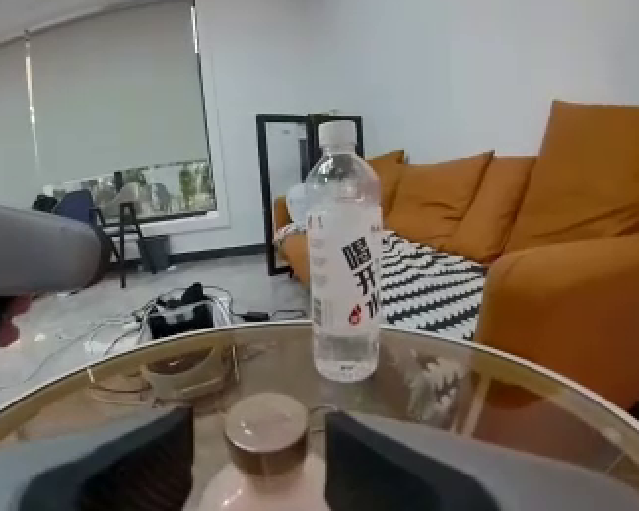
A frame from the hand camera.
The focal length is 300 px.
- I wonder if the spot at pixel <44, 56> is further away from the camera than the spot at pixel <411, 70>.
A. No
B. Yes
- B
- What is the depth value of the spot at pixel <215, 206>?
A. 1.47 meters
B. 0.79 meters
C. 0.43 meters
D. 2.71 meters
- D
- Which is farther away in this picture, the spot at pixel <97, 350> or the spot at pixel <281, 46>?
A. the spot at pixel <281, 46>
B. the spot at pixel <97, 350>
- A
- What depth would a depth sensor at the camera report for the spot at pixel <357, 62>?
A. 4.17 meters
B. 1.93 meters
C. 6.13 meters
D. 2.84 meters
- B
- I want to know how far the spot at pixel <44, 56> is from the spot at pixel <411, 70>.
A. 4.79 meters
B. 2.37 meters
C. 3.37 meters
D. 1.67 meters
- C
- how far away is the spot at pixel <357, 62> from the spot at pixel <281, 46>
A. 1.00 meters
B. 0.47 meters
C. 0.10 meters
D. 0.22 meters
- A
